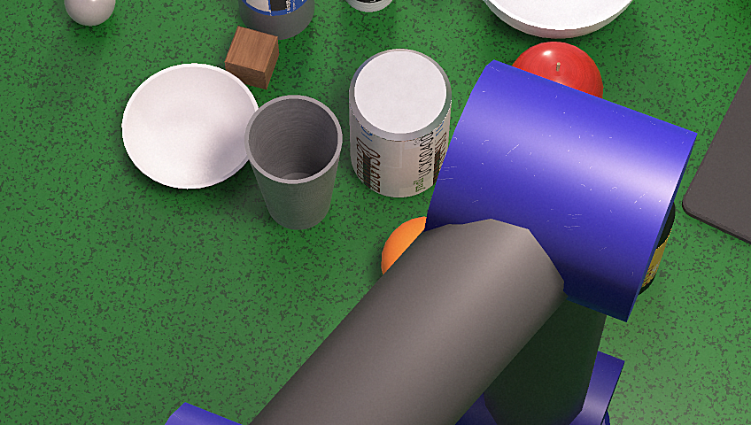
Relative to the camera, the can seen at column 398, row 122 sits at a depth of 148 centimetres.
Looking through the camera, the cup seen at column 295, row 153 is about 155 centimetres away.
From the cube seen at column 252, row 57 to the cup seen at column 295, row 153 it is 9 centimetres.
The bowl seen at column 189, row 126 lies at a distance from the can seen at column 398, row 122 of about 20 centimetres.
